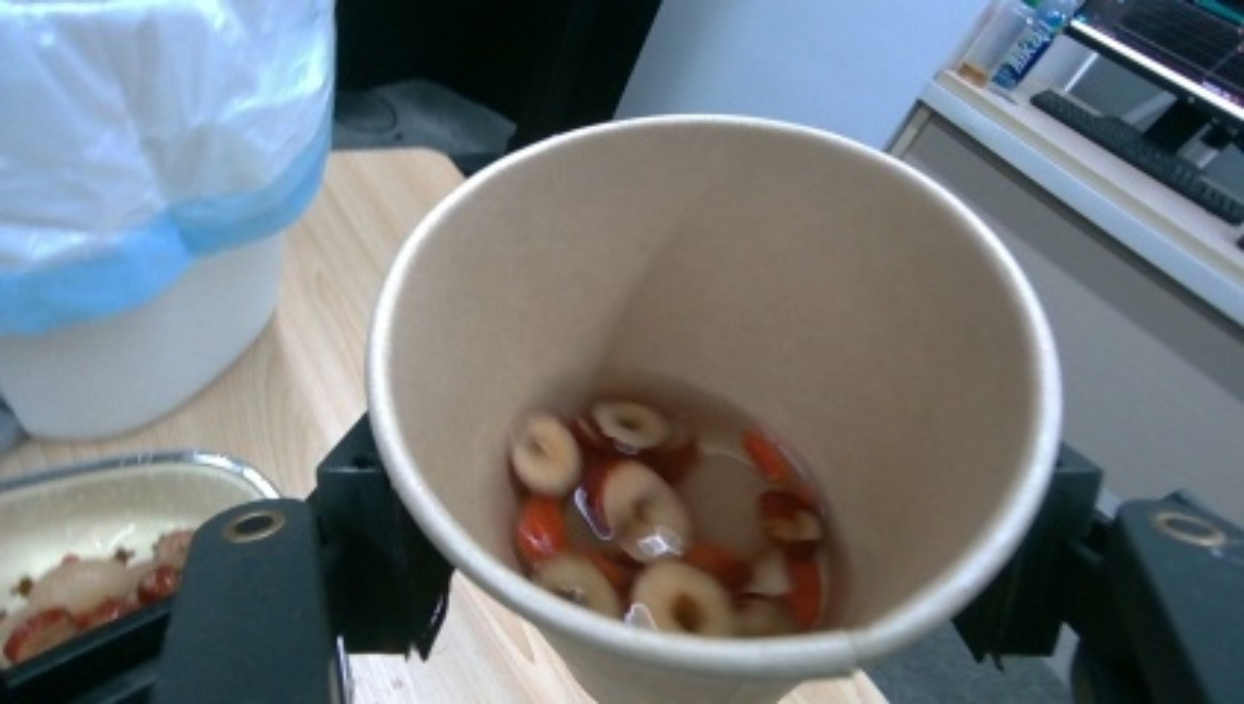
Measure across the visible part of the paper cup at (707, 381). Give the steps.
True size ≈ 7.5 cm
Endpoints: (494, 168), (946, 620)
Apparent size = √((946 - 494)² + (620 - 168)²) = 639 px
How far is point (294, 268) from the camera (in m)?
0.484
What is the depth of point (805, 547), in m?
0.115
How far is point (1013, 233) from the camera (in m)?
1.197
